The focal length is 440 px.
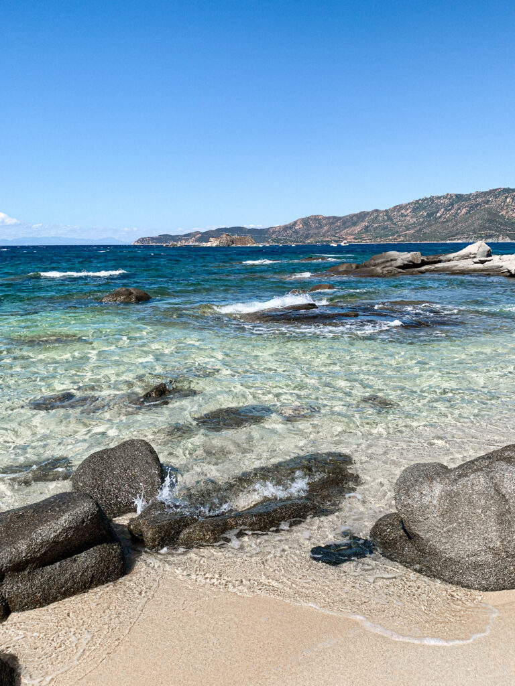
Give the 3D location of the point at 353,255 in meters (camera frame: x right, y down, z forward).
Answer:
(17.20, -15.75, 78.56)

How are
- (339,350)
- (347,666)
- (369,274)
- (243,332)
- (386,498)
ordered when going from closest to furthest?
(347,666)
(386,498)
(339,350)
(243,332)
(369,274)

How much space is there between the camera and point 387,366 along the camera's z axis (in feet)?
32.8

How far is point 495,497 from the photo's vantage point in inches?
138

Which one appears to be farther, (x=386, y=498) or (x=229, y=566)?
(x=386, y=498)

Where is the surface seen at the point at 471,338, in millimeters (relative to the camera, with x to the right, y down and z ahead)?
(6235, -127, 12742)

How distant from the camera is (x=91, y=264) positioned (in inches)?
2002

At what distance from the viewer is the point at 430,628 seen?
2.92 m

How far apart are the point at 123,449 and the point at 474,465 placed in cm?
378

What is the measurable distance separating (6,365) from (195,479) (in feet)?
23.6

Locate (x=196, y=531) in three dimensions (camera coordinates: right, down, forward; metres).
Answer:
(-0.55, 1.72, 3.97)

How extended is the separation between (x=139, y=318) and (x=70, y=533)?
13.6m

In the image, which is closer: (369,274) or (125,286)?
(125,286)

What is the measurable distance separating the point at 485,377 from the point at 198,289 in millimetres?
20137

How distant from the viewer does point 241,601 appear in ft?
10.5

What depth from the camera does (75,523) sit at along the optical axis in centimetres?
349

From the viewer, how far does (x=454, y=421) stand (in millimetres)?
6789

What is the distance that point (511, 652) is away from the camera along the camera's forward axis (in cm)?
268

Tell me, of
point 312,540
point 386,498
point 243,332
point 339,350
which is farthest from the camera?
point 243,332

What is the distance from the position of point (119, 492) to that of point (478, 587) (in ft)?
11.4

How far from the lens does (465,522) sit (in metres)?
3.52

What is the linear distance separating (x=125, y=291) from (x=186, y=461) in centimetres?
1743

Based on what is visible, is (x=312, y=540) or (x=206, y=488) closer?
(x=312, y=540)
